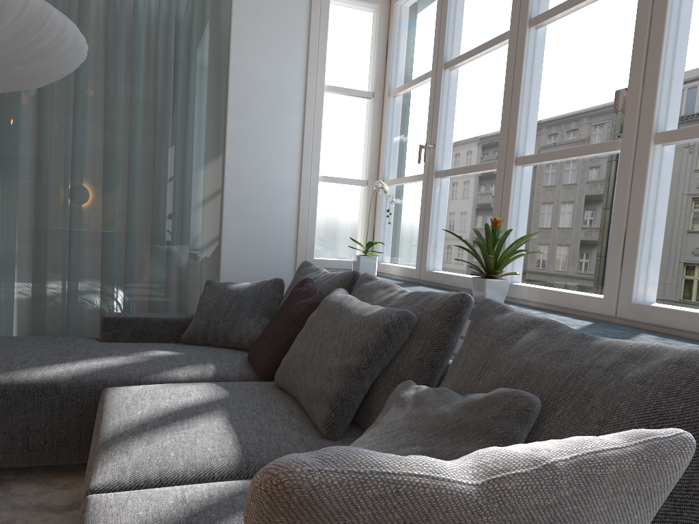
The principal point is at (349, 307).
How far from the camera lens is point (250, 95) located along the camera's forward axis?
344 centimetres

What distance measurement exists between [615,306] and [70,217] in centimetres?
271

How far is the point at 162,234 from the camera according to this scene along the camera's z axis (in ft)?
11.1

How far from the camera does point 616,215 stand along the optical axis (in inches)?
74.7

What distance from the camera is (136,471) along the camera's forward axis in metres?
1.47

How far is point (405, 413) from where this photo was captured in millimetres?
1346

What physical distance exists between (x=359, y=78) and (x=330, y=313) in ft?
99.5

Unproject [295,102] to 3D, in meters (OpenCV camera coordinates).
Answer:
(-0.31, -1.20, 3.53)

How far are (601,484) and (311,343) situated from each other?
5.08 ft

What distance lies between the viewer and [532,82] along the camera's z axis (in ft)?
106

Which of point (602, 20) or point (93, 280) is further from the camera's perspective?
point (602, 20)

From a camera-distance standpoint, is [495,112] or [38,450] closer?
[38,450]

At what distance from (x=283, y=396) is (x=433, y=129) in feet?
5.49

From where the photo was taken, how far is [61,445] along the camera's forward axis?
226 cm

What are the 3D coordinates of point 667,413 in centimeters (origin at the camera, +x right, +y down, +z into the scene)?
(50, 17, 94)

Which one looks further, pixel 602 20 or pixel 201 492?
pixel 602 20

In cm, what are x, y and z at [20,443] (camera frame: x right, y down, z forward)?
(-121, 50, 221)

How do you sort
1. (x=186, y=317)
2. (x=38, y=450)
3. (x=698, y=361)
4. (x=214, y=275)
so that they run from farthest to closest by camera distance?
(x=214, y=275) → (x=186, y=317) → (x=38, y=450) → (x=698, y=361)

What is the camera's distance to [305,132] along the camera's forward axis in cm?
356

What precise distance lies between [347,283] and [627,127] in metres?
1.18

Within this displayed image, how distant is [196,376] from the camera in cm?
244

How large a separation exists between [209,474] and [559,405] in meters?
0.86

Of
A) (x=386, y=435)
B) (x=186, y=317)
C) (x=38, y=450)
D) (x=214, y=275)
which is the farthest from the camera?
(x=214, y=275)
